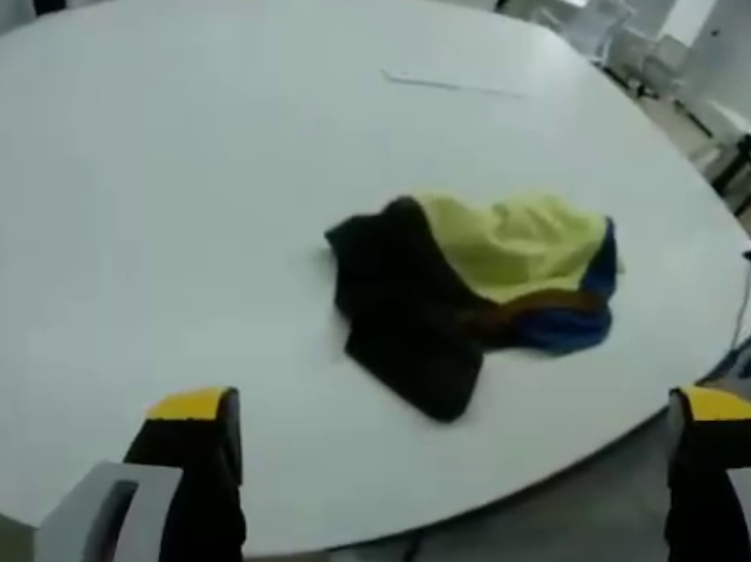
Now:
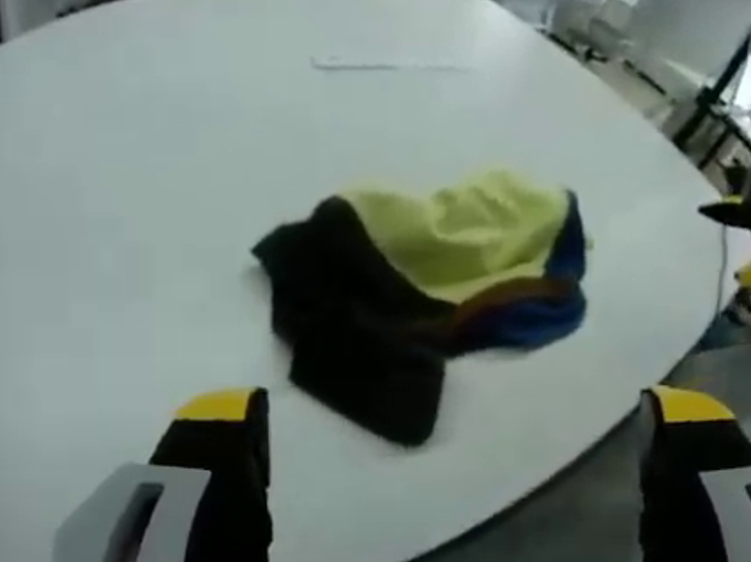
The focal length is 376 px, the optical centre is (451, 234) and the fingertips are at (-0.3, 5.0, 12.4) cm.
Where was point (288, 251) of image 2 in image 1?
[357, 240]
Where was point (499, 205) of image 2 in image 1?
[547, 224]
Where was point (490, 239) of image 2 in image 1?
[536, 251]
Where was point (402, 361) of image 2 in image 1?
[446, 347]
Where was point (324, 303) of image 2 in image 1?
[384, 288]
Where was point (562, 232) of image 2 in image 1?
[599, 254]
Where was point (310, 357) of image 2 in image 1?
[365, 334]
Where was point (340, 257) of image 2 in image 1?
[403, 250]
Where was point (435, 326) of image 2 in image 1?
[479, 321]
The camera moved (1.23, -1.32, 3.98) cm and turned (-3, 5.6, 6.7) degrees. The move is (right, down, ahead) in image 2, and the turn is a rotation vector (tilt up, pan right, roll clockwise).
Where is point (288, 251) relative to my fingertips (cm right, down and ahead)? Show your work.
Same point in image 1: (357, 240)
Lens distortion: too large to triangulate
Estimated depth ≈ 24.8 cm
Right of the camera ≈ -11.5 cm
Down from the camera ≈ 1.2 cm
From the fingertips = (right, down, depth) - fingertips = (-11.5, 1.2, 24.8) - (-0.3, 5.0, 12.4) = (-11.2, -3.8, 12.4) cm
If I closed now, would that point be between the fingertips? no
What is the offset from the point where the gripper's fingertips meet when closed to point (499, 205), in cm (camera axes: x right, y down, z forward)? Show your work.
Same point in image 1: (547, 224)
Lens distortion: small
Without the rotation = (547, 224) rotated by (3, -5.6, -6.7) degrees = (506, 196)
Parallax in y = 196 - 205 = -9 px, too small to triangulate
Estimated depth ≈ 31.7 cm
Right of the camera = (x - centre x) * depth / focal length = (499 - 451) * 31.7 / 376 = 4.0 cm
Down from the camera = (y - centre y) * depth / focal length = (205 - 234) * 31.7 / 376 = -2.4 cm
From the fingertips = (right, down, depth) - fingertips = (4.0, -2.4, 31.7) - (-0.3, 5.0, 12.4) = (4.3, -7.4, 19.3) cm
If I closed now, would that point be between the fingertips? no
